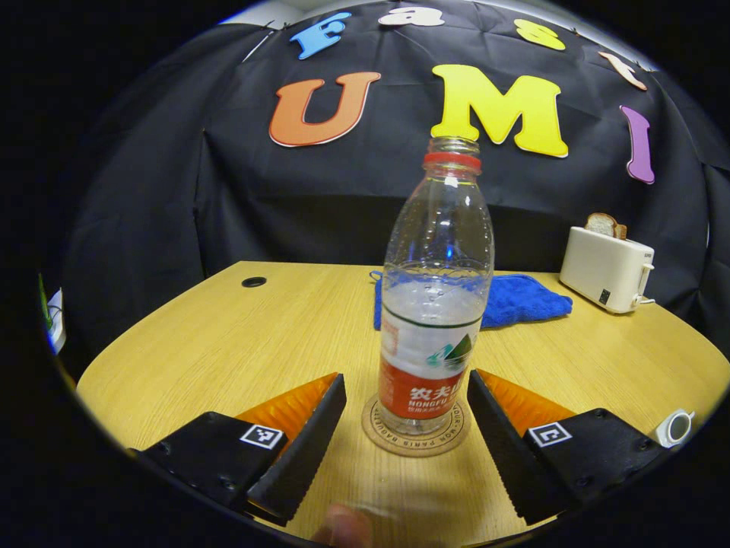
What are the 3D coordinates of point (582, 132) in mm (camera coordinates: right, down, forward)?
(612, -509, 375)

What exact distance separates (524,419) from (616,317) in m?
0.42

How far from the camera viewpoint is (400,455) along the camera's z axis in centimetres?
12.3

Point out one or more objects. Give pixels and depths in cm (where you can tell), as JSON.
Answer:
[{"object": "clear plastic water bottle", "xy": [433, 304]}, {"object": "round coaster", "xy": [417, 441], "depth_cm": 12.9}]

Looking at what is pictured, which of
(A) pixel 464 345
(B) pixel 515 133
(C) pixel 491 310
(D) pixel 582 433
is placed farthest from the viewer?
(B) pixel 515 133

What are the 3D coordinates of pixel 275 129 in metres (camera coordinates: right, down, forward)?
(-0.267, -0.439, 0.519)

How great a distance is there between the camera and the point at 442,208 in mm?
96

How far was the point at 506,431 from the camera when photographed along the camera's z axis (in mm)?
66

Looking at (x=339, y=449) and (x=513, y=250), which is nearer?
(x=339, y=449)

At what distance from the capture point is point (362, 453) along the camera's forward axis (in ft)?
0.42

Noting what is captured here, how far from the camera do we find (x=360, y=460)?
12.0 centimetres

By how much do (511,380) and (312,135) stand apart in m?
0.67

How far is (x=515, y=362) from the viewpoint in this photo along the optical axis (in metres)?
0.20

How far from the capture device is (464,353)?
4.26 inches

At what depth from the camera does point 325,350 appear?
25.5cm

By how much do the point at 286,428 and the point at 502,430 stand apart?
0.09 m

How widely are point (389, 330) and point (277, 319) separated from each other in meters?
0.25

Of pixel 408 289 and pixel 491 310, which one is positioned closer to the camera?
pixel 408 289
